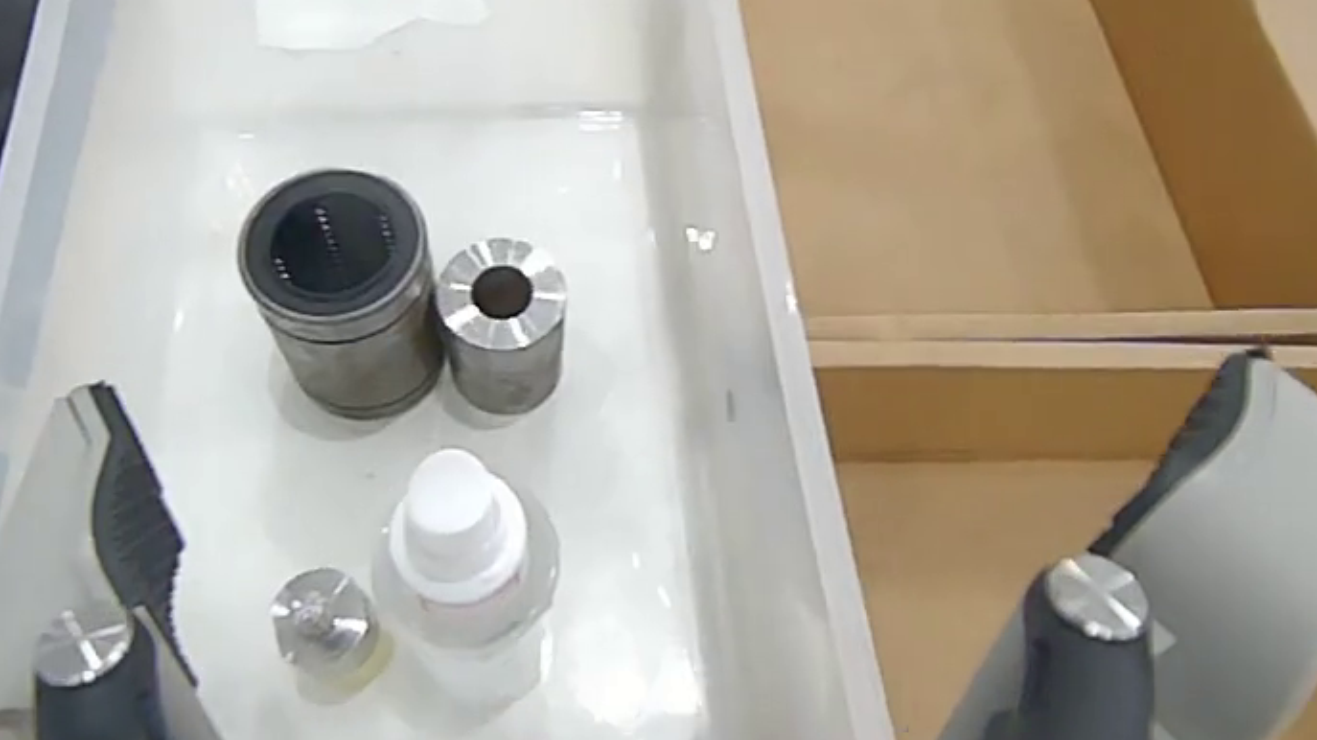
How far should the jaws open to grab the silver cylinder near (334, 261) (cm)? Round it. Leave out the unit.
5
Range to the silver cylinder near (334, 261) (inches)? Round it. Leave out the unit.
11
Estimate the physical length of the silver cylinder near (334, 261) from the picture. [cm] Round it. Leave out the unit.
8
